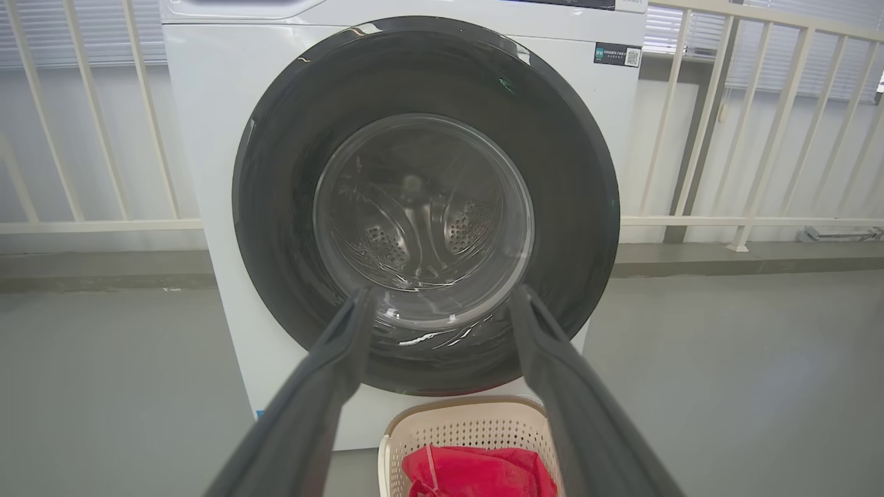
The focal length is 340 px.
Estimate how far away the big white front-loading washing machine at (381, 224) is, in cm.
45.9
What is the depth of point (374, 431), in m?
0.640
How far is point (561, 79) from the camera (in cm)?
38.2
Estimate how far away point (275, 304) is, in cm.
48.2
